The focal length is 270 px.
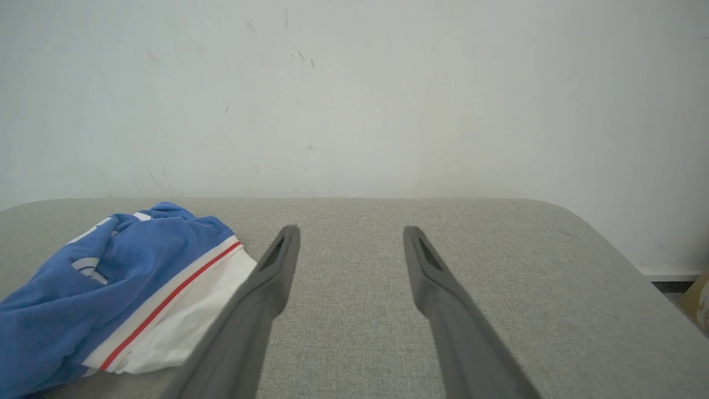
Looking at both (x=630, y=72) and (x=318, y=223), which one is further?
(x=630, y=72)

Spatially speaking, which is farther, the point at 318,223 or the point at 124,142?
the point at 124,142

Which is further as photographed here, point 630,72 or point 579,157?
point 579,157

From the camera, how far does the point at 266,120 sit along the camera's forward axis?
528 millimetres

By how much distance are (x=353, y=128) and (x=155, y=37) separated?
383 millimetres

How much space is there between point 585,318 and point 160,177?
772 mm

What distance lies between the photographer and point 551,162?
525 mm

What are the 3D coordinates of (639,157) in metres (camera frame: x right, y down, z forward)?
(0.562, -0.081, 0.505)

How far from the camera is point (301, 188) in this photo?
0.60 metres

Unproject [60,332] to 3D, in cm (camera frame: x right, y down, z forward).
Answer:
(-19.8, 9.0, 17.3)

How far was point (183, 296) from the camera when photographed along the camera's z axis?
0.26 m

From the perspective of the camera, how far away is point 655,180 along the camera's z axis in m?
0.53

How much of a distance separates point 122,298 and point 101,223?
79 millimetres

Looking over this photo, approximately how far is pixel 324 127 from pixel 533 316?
43.3cm

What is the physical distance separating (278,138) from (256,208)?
0.597 ft

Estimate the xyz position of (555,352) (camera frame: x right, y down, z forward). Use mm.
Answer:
(162, 123, 210)

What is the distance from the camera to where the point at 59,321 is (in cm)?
17.3

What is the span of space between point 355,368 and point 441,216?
241mm

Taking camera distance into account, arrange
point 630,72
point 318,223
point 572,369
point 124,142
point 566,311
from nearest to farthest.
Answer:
point 572,369, point 566,311, point 318,223, point 630,72, point 124,142

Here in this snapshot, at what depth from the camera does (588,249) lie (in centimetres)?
32.1

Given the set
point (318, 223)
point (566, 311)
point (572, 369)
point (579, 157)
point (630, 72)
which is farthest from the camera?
point (579, 157)

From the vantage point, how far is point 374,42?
0.44 m

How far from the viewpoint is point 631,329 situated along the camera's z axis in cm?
22.5
